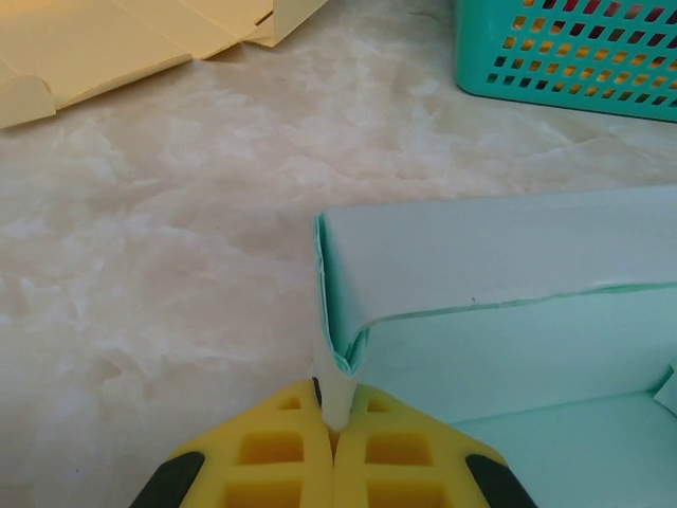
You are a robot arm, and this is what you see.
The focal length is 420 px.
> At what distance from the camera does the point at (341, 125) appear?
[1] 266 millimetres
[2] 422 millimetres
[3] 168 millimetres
1
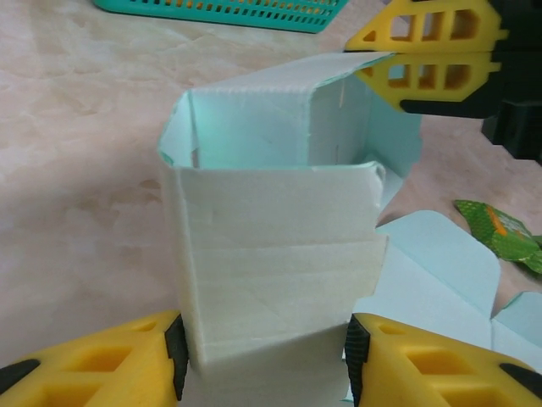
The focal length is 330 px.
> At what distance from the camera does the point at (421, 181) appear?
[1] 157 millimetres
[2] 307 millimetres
2
